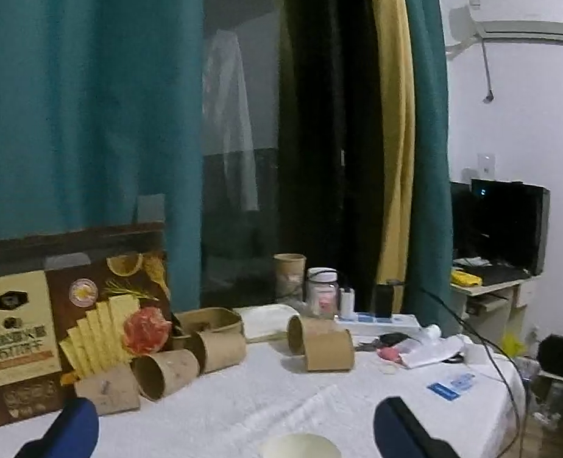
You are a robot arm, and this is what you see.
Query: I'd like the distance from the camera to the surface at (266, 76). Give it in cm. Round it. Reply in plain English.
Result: From where the picture was taken, the surface at (266, 76) is about 157cm away.
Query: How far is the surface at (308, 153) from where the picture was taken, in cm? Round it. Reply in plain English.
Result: The camera is separated from the surface at (308, 153) by 147cm.
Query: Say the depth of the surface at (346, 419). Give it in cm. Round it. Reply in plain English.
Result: The surface at (346, 419) is at a depth of 47cm.
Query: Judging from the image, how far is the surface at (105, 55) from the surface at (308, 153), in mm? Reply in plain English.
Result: distance from the surface at (105, 55) to the surface at (308, 153) is roughly 986mm
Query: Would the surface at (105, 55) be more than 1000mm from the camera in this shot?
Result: no
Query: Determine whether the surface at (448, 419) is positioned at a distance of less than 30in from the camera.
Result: yes
